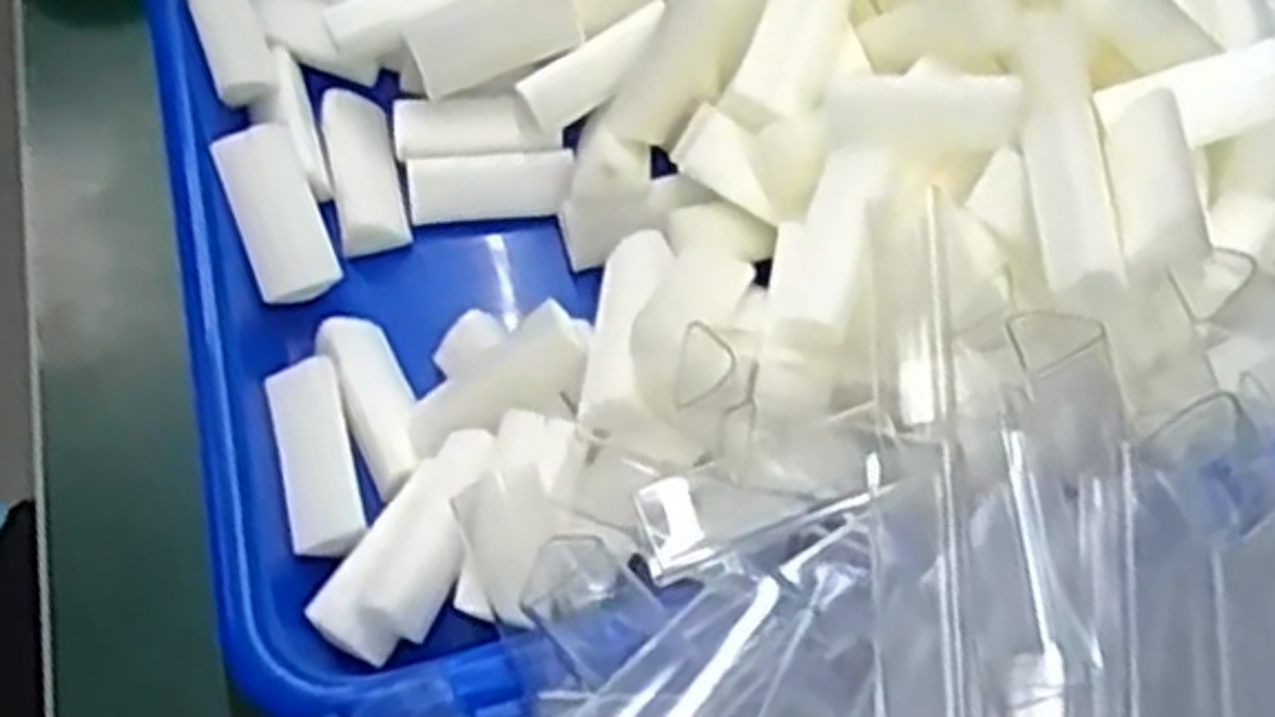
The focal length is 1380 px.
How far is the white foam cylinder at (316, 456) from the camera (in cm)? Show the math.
Endpoints: (299, 361), (334, 558)
Real size: about 4.7 cm
Size in pixels = sqrt((334 - 299)^2 + (558 - 361)^2) = 200 px
Depth = focal length * real size / size in pixels = 1380 * 4.7 / 200 = 32.4 cm
